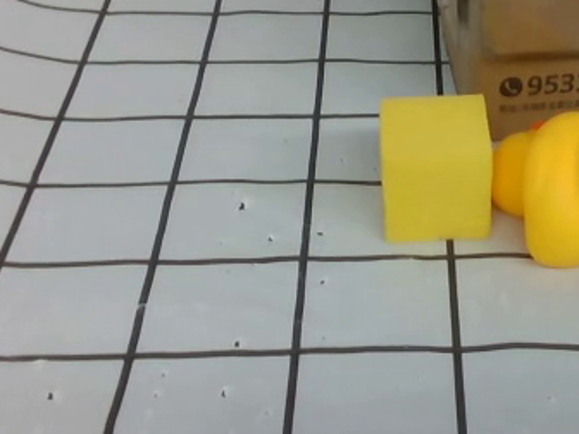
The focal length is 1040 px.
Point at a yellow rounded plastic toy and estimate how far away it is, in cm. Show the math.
Pixel: (572, 188)
Endpoints: (560, 114), (560, 266)
Apparent size = 266 − 114 = 152 px
True size ≈ 4.9 cm
Distance = focal length × true size / apparent size = 1040 × 4.9 / 152 = 33.5 cm
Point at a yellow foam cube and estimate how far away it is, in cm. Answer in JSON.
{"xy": [435, 167], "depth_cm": 32.8}
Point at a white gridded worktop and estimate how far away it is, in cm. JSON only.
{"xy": [243, 309], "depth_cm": 32.2}
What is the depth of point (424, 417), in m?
0.29
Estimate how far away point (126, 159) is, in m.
0.38
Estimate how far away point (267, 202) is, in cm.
36.1
